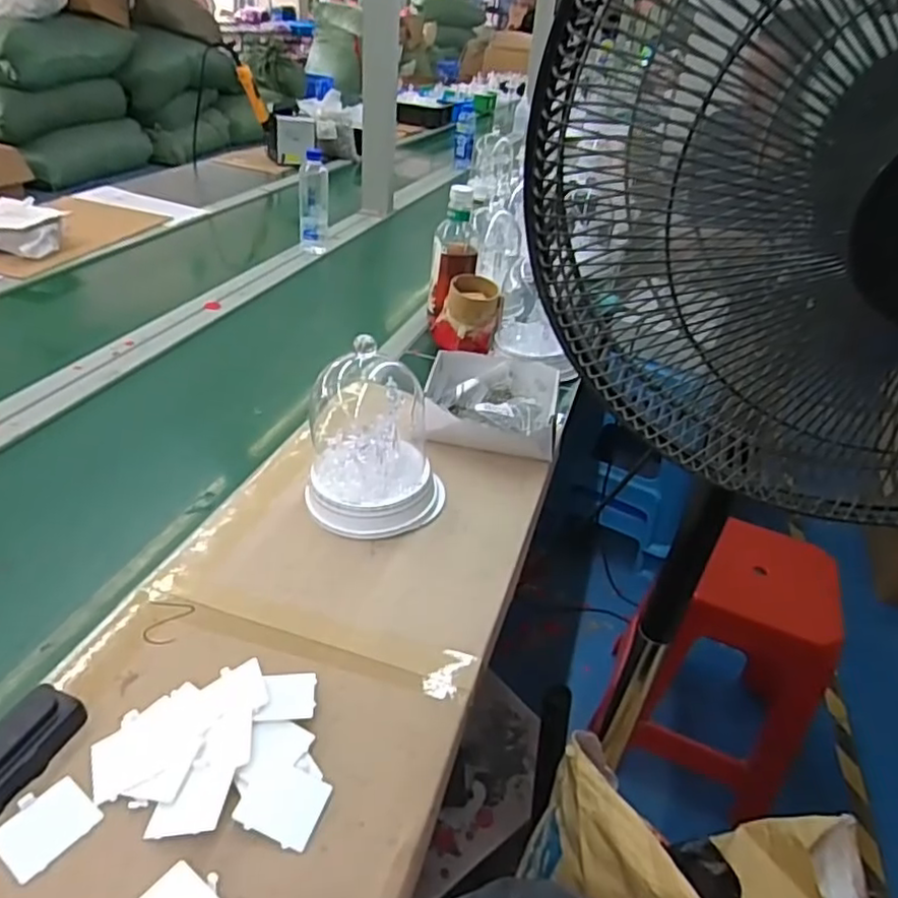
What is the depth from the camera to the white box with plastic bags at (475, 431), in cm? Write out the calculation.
Edges: (424, 391), (555, 413)
True size across the line of sight ≈ 19.5 cm
Apparent size = √((555 - 424)² + (413 - 391)²) = 133 px
Focal length ≈ 670 px
Distance = focal length · true size / apparent size = 670 · 19.5 / 133 = 98.2 cm
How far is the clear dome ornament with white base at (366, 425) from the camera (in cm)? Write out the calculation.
Edges: (366, 334), (366, 540)
True size across the line of sight ≈ 23.2 cm
Apparent size = 540 - 334 = 206 px
Distance = focal length · true size / apparent size = 670 · 23.2 / 206 = 75.5 cm
